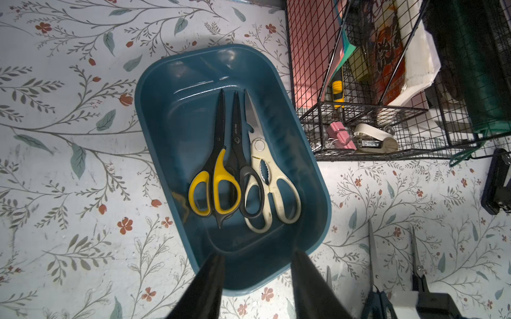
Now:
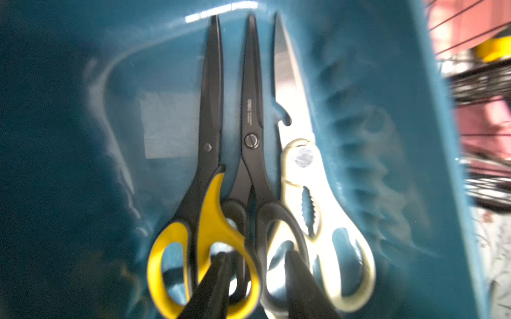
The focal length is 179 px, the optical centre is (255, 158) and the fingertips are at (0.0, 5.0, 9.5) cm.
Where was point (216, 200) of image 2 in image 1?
[222, 162]
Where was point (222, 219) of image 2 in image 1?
[224, 170]
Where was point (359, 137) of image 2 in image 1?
[281, 134]
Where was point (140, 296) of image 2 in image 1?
[184, 205]
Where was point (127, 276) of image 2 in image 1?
[178, 196]
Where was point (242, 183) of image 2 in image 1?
[233, 158]
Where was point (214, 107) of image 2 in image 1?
[221, 124]
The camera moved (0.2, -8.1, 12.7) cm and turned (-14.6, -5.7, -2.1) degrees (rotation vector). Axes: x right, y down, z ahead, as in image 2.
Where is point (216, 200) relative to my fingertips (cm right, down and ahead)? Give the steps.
Same point in image 1: (222, 162)
Lens distortion: small
With the camera's turn undone = (222, 162) rotated by (14.6, 5.7, 2.1) degrees = (240, 115)
Shift in y = 115 - 200 = -85 px
Pixels from centre = 115 - 158 = -43 px
Depth = (focal length * move down - pixels from centre * move ahead) / shift = (179 * (-8.1) - (-43) * 12.7) / (-85) = (-1449.9 - (-546.1)) / (-85) = -903.8 / (-85) = 10.6 cm
Right of the camera ≈ -2.3 cm
Down from the camera ≈ 2.3 cm
Offset = (right, down, depth) - fingertips = (-2.3, 2.3, 10.6) - (0.0, 5.0, 9.5) = (-2.3, -2.7, 1.1) cm
Between the fingers? no
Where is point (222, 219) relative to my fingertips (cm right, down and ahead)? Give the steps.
Same point in image 1: (224, 170)
Lens distortion: small
With the camera's turn undone = (224, 170) rotated by (14.6, 5.7, 2.1) degrees = (242, 123)
Shift in y = 123 - 219 = -96 px
Pixels from centre = 123 - 158 = -35 px
Depth = (focal length * move down - pixels from centre * move ahead) / shift = (179 * (-8.1) - (-35) * 12.7) / (-96) = (-1449.9 - (-444.5)) / (-96) = -1005.4 / (-96) = 10.5 cm
Right of the camera ≈ -1.9 cm
Down from the camera ≈ 3.4 cm
Offset = (right, down, depth) - fingertips = (-1.9, 3.4, 10.5) - (0.0, 5.0, 9.5) = (-1.9, -1.6, 1.0) cm
Between the fingers? no
